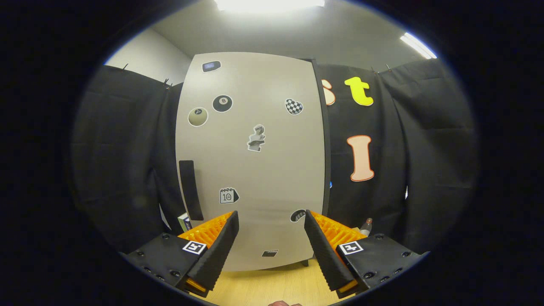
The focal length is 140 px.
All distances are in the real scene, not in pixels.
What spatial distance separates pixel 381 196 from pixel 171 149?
1393 mm

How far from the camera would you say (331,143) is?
0.718 m

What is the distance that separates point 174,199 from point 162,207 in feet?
0.626

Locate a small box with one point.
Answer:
[184,221]

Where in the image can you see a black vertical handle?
(191,189)

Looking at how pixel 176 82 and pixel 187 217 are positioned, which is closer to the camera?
pixel 187 217

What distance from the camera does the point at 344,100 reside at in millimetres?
708

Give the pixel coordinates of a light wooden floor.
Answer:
(272, 282)

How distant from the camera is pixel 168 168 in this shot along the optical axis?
28.31 inches

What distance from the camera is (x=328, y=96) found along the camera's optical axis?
2.349 ft

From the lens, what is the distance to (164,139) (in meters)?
0.715

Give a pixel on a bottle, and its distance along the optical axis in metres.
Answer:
(366, 225), 0.466 metres

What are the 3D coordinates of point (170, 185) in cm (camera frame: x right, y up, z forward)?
(-70.3, -20.3, 72.0)

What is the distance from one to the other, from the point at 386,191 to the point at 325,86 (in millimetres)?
861

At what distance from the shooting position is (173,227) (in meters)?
0.721

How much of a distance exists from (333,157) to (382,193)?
0.451 metres

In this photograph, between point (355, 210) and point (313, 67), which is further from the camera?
point (355, 210)

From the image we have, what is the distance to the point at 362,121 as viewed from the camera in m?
0.698

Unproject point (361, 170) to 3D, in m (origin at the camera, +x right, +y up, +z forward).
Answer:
(0.504, -0.081, 0.701)

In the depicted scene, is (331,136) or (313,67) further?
(331,136)

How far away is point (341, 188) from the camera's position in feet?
2.342
